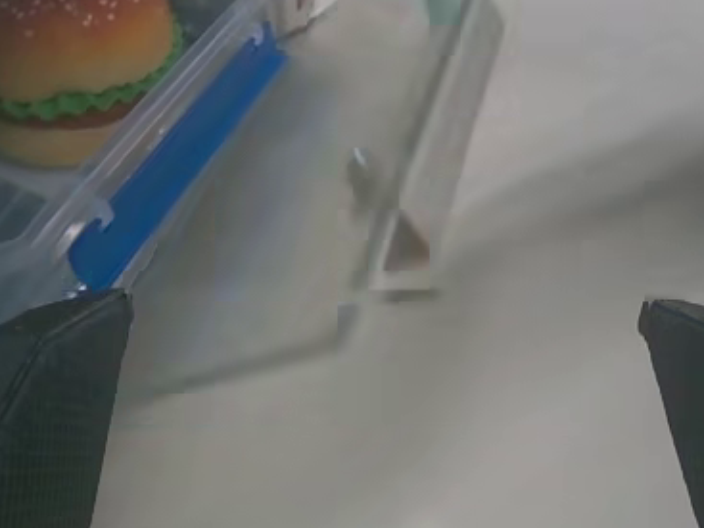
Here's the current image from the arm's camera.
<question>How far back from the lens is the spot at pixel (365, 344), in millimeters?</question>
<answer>312</answer>
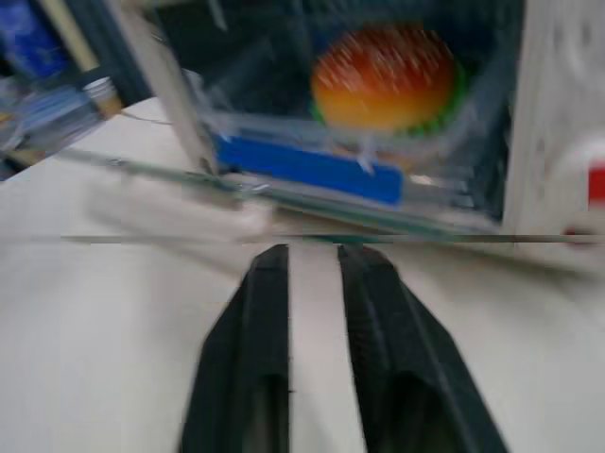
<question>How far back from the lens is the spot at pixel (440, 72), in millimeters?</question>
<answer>236</answer>
